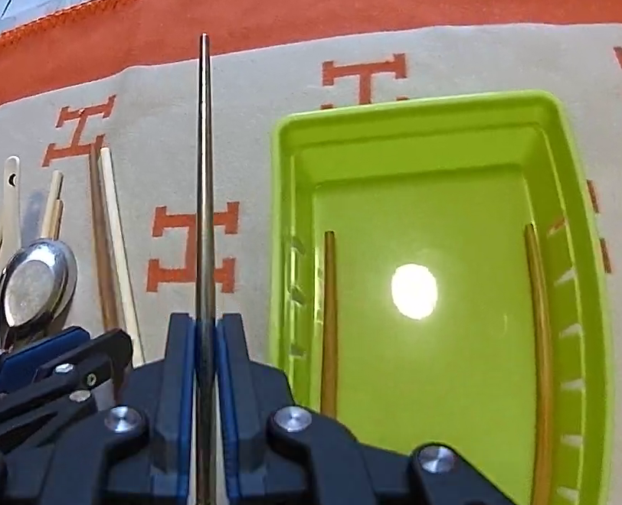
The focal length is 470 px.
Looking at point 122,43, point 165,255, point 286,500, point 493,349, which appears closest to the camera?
point 286,500

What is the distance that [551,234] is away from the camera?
0.176m

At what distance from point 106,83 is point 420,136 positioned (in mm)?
202

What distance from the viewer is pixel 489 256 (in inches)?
7.59

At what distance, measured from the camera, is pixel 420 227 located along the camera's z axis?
0.662 ft

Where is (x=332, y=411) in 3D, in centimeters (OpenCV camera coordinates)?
(1.1, 6.4, 18.2)

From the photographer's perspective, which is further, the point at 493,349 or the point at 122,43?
the point at 122,43

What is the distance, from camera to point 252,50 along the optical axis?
25.1 cm

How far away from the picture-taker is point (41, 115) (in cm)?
27.0

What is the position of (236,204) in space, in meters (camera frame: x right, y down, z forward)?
(-0.036, -0.023, 0.223)

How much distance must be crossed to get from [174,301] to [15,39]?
0.942 feet

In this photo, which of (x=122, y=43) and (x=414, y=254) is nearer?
(x=414, y=254)

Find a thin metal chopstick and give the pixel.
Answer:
(203,176)

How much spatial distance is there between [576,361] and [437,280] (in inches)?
2.75

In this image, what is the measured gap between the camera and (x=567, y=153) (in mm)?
156

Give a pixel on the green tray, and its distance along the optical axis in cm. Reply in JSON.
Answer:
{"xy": [571, 168], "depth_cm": 15.5}

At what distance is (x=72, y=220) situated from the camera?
23.8cm

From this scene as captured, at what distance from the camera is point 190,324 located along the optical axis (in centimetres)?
11.3

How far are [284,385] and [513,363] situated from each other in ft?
0.398
